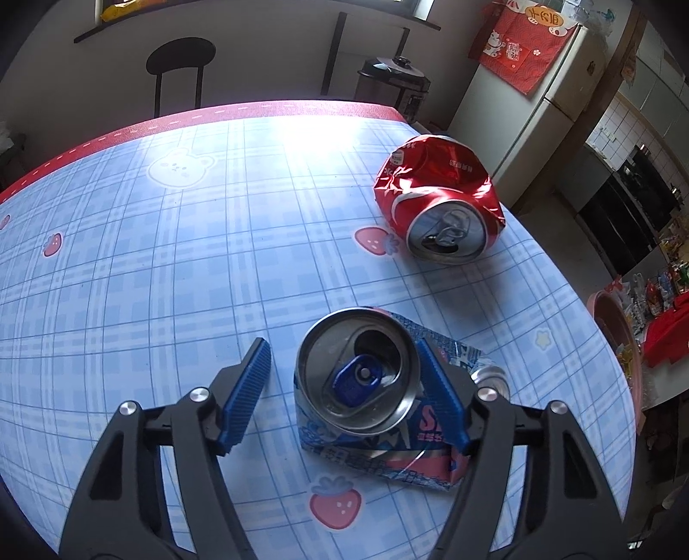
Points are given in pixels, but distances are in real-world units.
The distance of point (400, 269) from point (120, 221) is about 20.6 cm.
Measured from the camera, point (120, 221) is 14.0 cm away.
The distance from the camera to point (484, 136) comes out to 113.8 cm.
